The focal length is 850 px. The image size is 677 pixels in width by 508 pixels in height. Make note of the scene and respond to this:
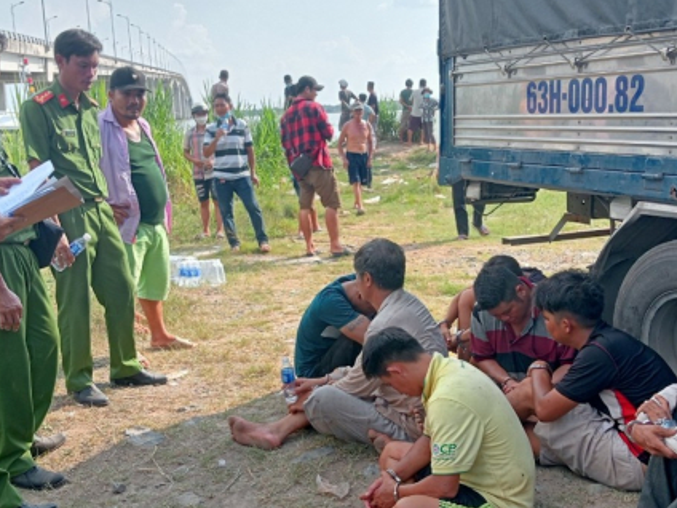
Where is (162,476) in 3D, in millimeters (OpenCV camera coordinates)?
(-861, 1087, 4139)

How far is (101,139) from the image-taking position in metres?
5.42

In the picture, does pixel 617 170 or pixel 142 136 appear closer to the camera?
pixel 617 170

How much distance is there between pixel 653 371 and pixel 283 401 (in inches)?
90.4

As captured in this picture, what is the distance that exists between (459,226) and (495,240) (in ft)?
6.57

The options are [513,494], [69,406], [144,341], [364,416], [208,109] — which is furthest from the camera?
[208,109]

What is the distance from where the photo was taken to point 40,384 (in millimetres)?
4085

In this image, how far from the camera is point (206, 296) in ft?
26.1

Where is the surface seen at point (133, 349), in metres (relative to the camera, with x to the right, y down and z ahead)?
(-1.31, 0.61, 5.41)

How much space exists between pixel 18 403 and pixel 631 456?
2.67 meters

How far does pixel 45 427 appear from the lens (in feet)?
15.5

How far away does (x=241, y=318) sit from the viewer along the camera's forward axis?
7140mm

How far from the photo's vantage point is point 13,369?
3775mm

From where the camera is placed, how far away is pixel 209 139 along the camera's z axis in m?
10.0

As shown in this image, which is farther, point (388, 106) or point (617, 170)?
point (388, 106)

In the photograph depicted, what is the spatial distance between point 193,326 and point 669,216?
3971 mm

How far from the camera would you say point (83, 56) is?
4.74m

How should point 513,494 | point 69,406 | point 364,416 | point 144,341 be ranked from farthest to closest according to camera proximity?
1. point 144,341
2. point 69,406
3. point 364,416
4. point 513,494

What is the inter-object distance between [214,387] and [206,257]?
15.3 feet

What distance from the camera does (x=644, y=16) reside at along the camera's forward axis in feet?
13.1

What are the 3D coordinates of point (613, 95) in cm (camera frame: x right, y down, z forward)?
(137, -79, 424)

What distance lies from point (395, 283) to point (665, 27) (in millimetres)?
1677

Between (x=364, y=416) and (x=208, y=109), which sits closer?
(x=364, y=416)
